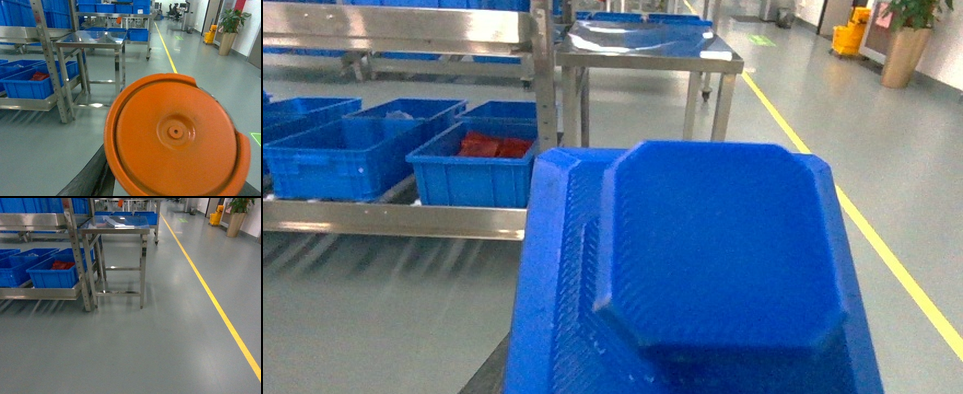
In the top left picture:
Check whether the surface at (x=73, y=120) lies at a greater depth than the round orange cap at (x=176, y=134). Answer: Yes.
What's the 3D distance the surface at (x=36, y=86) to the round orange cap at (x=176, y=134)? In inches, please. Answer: Close to 58.2 in.
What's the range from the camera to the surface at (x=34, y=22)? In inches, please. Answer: That's 49.7 in.
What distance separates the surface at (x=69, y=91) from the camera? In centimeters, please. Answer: Roughly 152.0 cm.
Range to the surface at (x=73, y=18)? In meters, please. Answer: Estimated at 1.689 m.
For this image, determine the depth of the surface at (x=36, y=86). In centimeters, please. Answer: Looks like 130.9 cm.
